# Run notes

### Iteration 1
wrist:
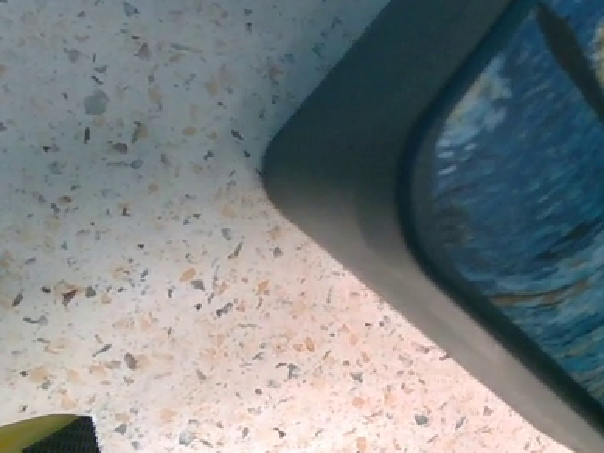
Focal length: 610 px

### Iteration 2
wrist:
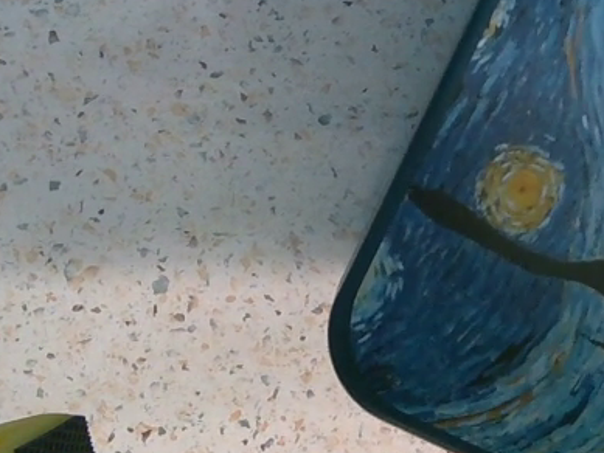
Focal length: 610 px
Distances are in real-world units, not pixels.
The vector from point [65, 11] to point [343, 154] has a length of 8.5 centimeters.
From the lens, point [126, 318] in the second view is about 16.7 centimeters away.
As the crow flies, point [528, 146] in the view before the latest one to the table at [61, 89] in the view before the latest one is 9.3 centimeters.
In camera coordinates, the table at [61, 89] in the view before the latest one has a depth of 12.5 centimeters.
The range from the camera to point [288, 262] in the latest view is 16.6 centimeters.
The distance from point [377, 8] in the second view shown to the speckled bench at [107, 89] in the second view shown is 7.7 centimeters.
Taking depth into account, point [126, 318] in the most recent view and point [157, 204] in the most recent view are 3.2 centimeters apart.
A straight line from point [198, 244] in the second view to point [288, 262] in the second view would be 2.5 centimeters long.
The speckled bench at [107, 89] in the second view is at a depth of 17.0 centimeters.
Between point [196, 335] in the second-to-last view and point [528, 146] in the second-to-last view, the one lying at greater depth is point [196, 335] in the second-to-last view.
